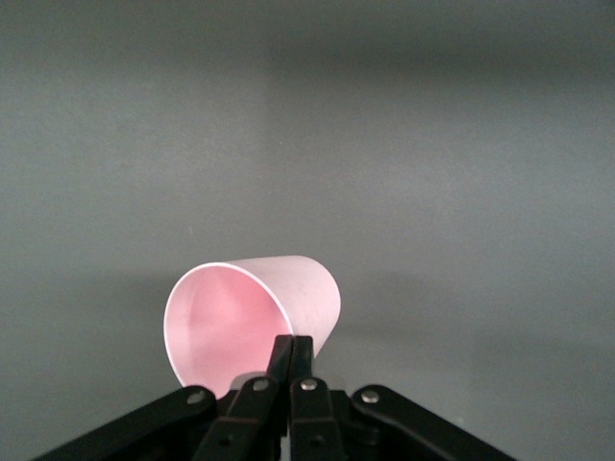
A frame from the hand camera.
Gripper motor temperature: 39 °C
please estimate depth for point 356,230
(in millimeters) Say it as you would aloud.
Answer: Three hundred forty-one millimetres.
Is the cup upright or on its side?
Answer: The cup is lying on its side.
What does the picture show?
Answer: A black robot gripper is in front of a pink cup lying on its side on a plain gray surface.
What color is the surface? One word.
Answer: Gray
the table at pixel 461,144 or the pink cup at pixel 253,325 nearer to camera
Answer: The pink cup.
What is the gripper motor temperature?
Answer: The gripper motor temperature is 39 °C.
